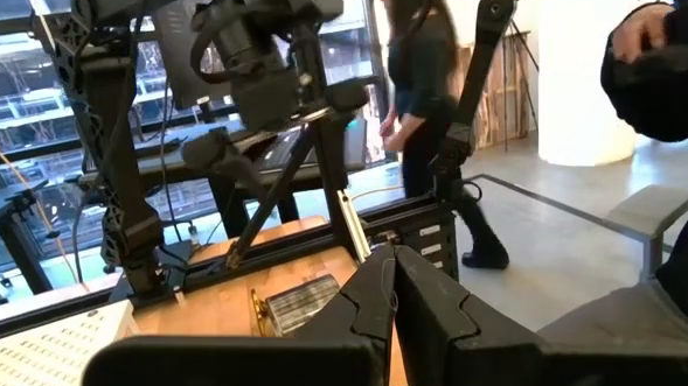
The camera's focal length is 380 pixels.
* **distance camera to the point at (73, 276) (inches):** 88
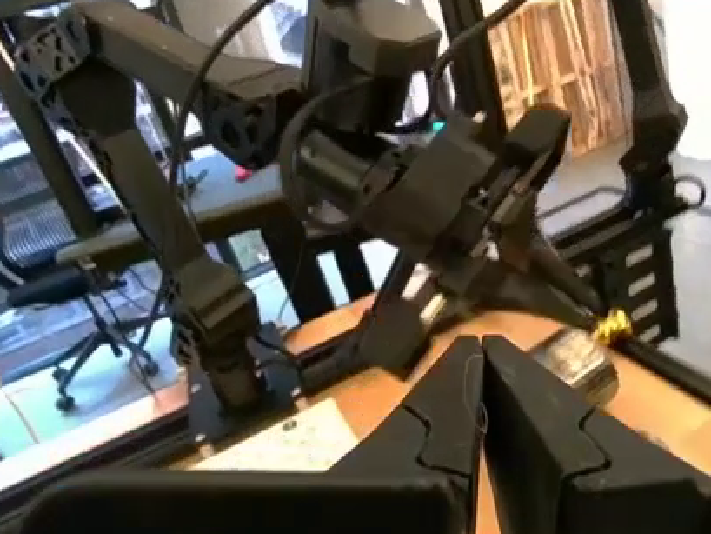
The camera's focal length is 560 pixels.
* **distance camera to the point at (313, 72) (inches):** 14
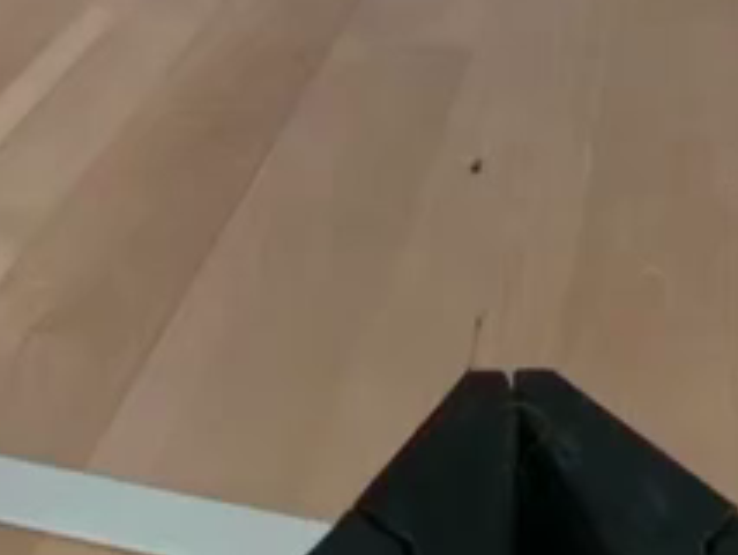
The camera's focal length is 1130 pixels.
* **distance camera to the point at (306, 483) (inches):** 10
